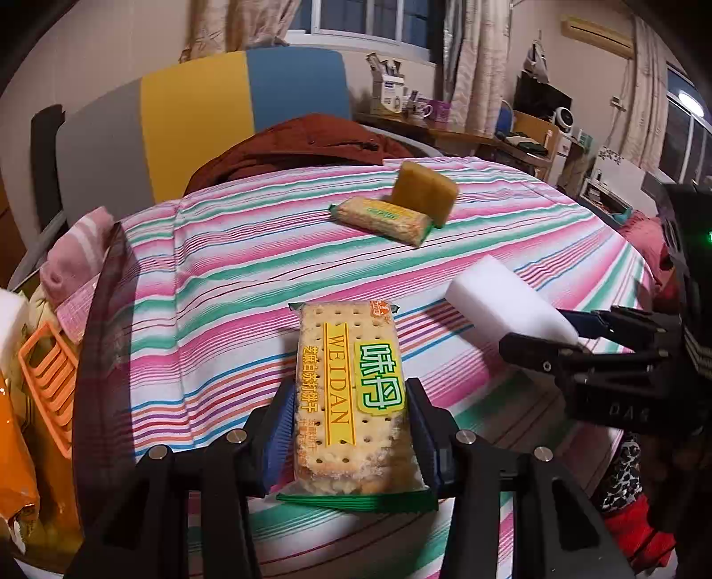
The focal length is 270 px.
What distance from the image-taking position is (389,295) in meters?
0.201

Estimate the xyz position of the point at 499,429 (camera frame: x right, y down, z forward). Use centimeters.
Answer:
(8.3, 6.6, 12.6)

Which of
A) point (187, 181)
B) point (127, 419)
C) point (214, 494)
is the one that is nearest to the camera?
point (214, 494)

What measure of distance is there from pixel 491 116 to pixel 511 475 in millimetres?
1890

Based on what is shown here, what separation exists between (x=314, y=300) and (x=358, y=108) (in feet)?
4.479

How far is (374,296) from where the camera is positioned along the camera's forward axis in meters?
0.198

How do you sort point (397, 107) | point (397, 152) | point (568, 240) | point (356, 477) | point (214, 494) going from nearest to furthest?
point (214, 494) < point (356, 477) < point (568, 240) < point (397, 152) < point (397, 107)

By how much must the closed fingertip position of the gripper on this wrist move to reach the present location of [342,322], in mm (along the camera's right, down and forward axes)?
(-3, -29, 3)

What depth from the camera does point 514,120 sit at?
1.461m

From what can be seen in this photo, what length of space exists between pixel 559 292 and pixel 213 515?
1.011 ft

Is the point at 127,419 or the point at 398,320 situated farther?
the point at 398,320

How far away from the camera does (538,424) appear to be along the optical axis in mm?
126

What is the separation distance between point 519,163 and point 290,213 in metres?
1.842

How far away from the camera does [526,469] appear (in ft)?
0.198

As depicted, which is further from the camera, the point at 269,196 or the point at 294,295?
the point at 269,196

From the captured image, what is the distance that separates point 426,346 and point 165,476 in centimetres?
15.4

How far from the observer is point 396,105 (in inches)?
40.94

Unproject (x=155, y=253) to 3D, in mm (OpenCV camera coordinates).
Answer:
(-209, -62, 237)

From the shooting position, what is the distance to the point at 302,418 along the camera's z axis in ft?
0.332

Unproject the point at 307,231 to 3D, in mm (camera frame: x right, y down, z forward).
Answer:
(-42, -79, 261)

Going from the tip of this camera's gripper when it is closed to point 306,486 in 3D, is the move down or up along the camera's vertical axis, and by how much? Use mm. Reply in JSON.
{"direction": "down", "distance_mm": 31}

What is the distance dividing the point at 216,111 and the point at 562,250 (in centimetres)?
97.3

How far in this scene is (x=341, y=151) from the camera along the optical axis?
0.414 meters

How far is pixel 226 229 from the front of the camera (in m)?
0.261

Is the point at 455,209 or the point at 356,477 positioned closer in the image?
the point at 356,477

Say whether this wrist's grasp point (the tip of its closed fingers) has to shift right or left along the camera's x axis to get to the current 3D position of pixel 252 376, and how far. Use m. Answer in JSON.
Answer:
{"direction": "left", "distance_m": 0.054}

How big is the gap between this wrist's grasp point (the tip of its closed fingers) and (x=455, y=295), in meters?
0.090
